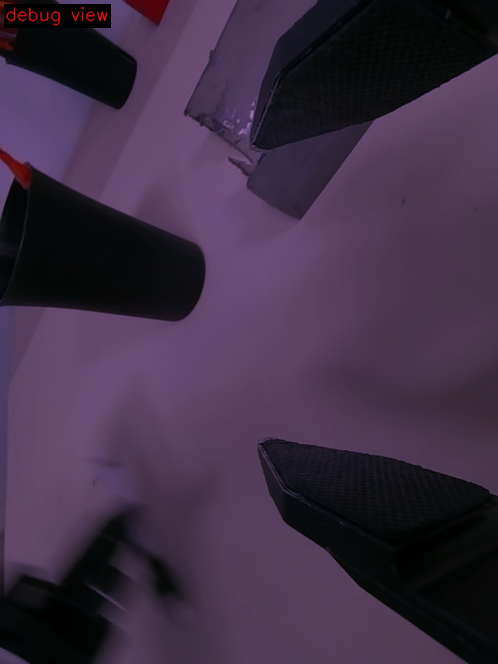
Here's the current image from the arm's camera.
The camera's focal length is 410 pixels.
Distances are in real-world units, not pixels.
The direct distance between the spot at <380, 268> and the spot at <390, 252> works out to 0.007 meters.
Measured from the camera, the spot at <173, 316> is 0.282 meters away.
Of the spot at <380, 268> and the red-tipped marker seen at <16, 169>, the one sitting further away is the red-tipped marker seen at <16, 169>.
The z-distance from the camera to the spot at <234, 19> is 0.230 meters.
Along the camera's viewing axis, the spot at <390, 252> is 0.166 meters out.
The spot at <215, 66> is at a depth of 0.243 meters.
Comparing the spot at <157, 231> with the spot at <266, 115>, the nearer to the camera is the spot at <266, 115>.
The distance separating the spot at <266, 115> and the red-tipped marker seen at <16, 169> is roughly 0.183 meters.
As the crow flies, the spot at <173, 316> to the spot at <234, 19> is 0.180 meters.
